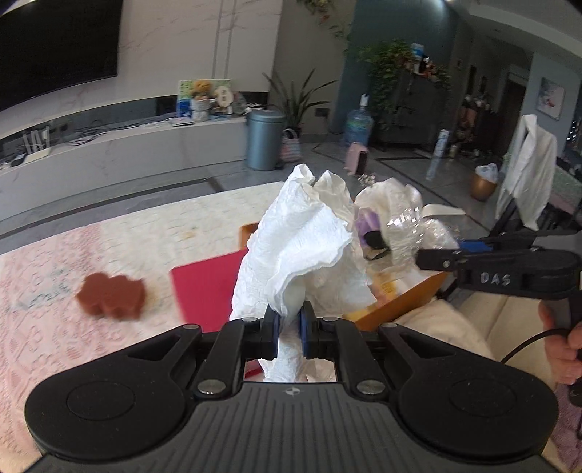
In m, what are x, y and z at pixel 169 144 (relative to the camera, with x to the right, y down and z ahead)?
(-0.778, -0.633, 1.525)

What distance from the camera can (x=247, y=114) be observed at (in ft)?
5.510

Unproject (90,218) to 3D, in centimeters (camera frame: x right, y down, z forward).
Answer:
(-107.9, -13.6, 116.0)

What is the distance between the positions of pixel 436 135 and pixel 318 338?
12.855ft

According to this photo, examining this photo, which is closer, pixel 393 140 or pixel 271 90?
pixel 271 90

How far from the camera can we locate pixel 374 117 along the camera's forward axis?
256.0 cm

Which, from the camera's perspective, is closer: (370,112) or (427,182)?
(427,182)

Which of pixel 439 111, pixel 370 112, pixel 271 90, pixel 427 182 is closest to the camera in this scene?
pixel 271 90

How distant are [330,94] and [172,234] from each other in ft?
7.662

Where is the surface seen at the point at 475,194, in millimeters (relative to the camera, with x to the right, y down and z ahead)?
(1725, -465, 2117)

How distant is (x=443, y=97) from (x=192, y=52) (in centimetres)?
299.0

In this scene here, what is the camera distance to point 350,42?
78.00 inches

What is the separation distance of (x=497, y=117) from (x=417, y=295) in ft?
19.169

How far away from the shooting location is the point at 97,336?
307 millimetres

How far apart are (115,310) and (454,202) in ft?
7.757

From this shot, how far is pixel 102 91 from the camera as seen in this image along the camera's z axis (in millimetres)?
1228

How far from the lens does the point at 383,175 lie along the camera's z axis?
2.096 meters

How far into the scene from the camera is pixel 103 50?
996 mm

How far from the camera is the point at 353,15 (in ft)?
5.960

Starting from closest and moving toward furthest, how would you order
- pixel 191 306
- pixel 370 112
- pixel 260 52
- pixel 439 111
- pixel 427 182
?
1. pixel 191 306
2. pixel 260 52
3. pixel 427 182
4. pixel 370 112
5. pixel 439 111

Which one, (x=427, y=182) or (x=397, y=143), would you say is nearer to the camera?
(x=427, y=182)

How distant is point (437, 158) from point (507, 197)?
2652mm

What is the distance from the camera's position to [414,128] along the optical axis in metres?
2.776
